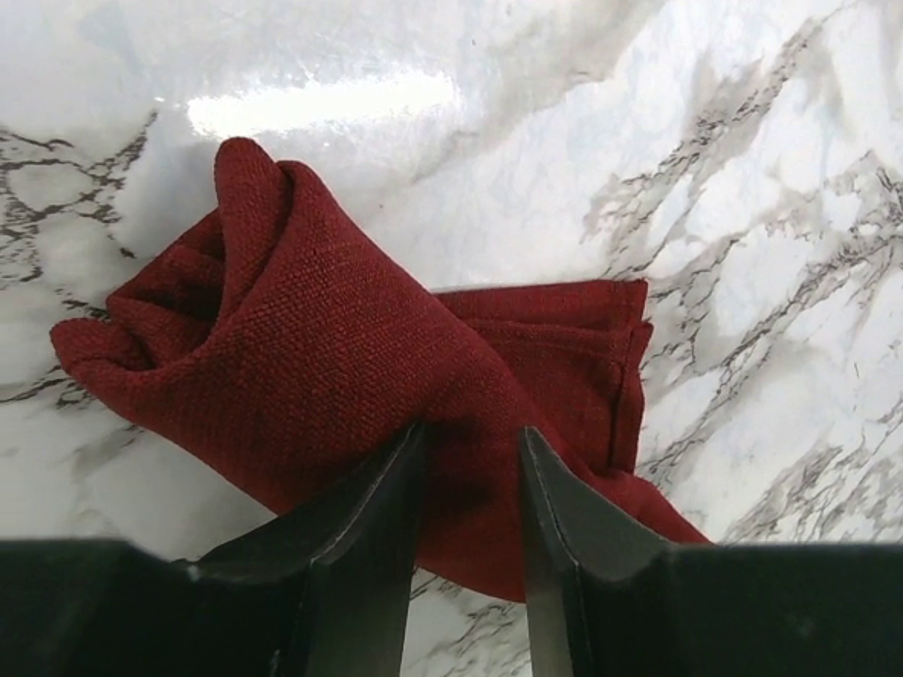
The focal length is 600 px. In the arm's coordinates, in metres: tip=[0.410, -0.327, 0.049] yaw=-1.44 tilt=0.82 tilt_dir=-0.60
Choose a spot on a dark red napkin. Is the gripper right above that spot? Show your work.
Dark red napkin: pixel (272, 346)
Spot straight below the gripper: (460, 435)
Offset right in the image ≈ -0.044 m
Offset up in the image ≈ 0.032 m
Image right, in the arm's axes = (cos(yaw), sin(yaw)) = (cos(-1.44), sin(-1.44)) = (0.130, -0.991)
Image up, in the arm's axes = (-sin(yaw), cos(yaw)) = (0.991, 0.130)
Move = offset right × image right + offset up × image up = -0.044 × (0.130, -0.991) + 0.032 × (0.991, 0.130) = (0.026, 0.048) m
Goal = tip + move = (0.410, -0.327) + (0.026, 0.048) = (0.436, -0.279) m
Distance to move = √(0.026² + 0.048²) = 0.055 m
Lined up (within 0.02 m)? 0.055 ≥ 0.02, so no
